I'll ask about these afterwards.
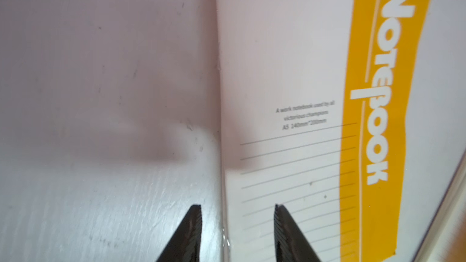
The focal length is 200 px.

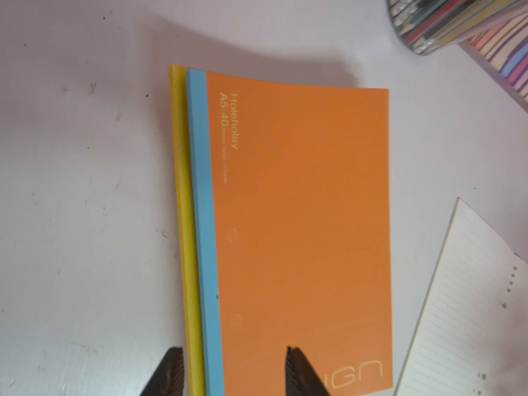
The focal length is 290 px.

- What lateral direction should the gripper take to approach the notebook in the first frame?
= right
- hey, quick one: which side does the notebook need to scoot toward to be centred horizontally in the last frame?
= left
